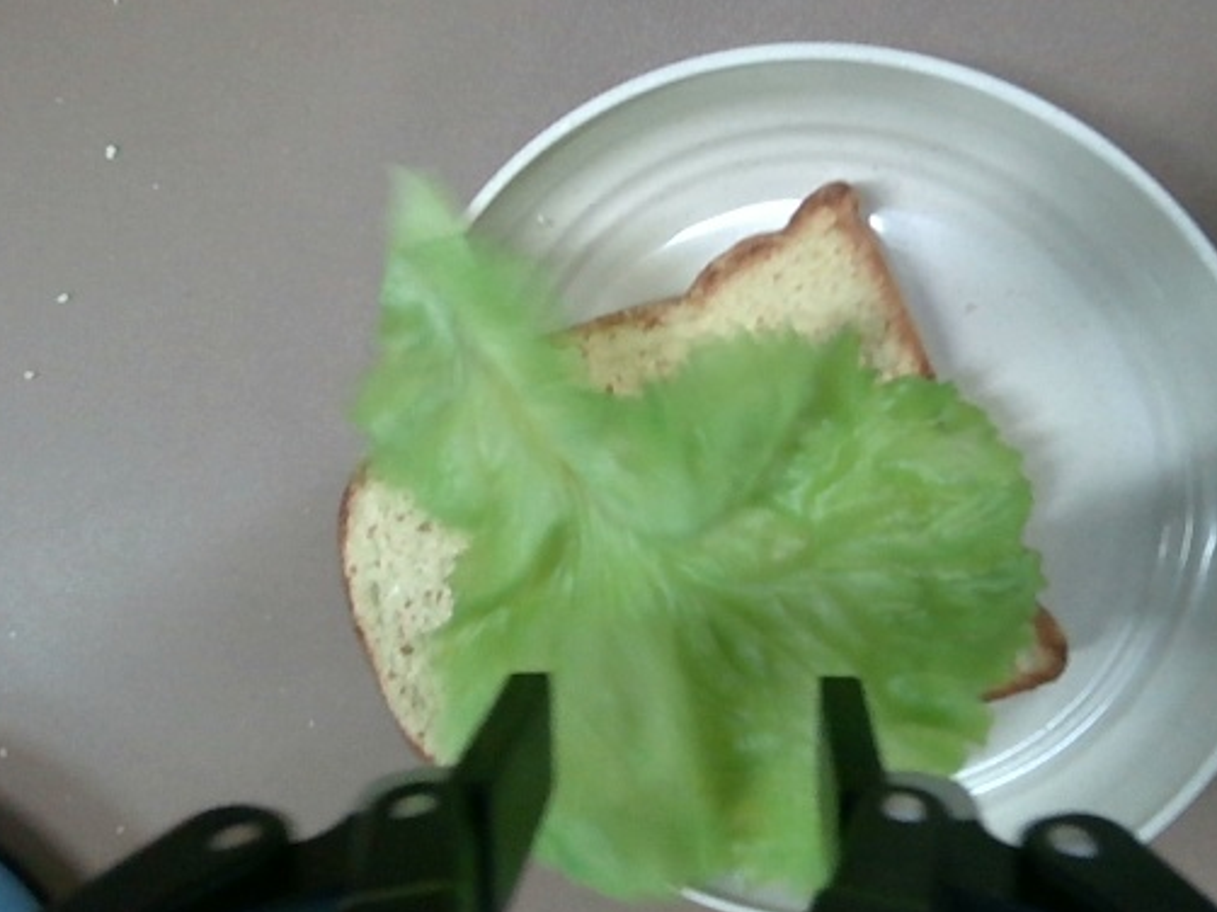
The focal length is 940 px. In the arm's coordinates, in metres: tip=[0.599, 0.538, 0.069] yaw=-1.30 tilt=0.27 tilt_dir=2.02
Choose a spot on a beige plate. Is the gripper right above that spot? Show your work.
Beige plate: at (1184, 360)
Spot straight below the gripper: (735, 654)
Offset right in the picture: about 0.086 m
Offset up in the picture: about 0.060 m
Picture right, in the arm's axes = (cos(yaw), sin(yaw)) = (cos(-1.30), sin(-1.30)) = (0.267, -0.964)
Picture up, in the arm's axes = (-sin(yaw), cos(yaw)) = (0.964, 0.267)
Move = offset right * picture right + offset up * picture up = 0.086 * (0.267, -0.964) + 0.060 * (0.964, 0.267) = (0.081, -0.067) m
Target = tip + move = (0.599, 0.538) + (0.081, -0.067) = (0.680, 0.471) m
Distance to move = sqrt(0.081^2 + (-0.067)^2) = 0.105 m
Lined up (within 0.02 m)? 0.105 >= 0.02, so no
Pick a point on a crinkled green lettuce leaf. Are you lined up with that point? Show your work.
Crinkled green lettuce leaf: at (699, 527)
Spot straight below the gripper: (735, 654)
Offset right in the picture: about -0.007 m
Offset up in the picture: about 0.027 m
Picture right, in the arm's axes = (cos(yaw), sin(yaw)) = (cos(-1.30), sin(-1.30)) = (0.267, -0.964)
Picture up, in the arm's axes = (-sin(yaw), cos(yaw)) = (0.964, 0.267)
Move = offset right * picture right + offset up * picture up = -0.007 * (0.267, -0.964) + 0.027 * (0.964, 0.267) = (0.024, 0.014) m
Target = tip + move = (0.599, 0.538) + (0.024, 0.014) = (0.623, 0.552) m
Distance to move = sqrt(0.024^2 + 0.014^2) = 0.028 m
Lined up (within 0.02 m)? 0.028 >= 0.02, so no
